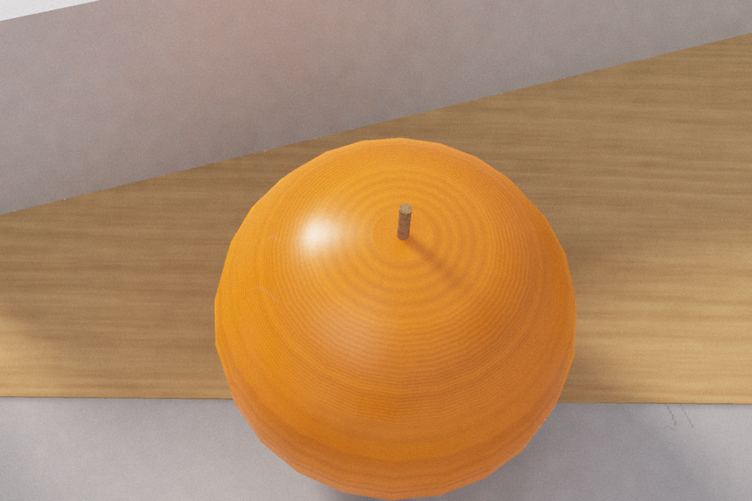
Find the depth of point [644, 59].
31.2 cm
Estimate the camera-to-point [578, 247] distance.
27.6 cm
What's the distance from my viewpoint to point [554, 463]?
24.5 cm
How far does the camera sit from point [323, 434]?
18.8 cm
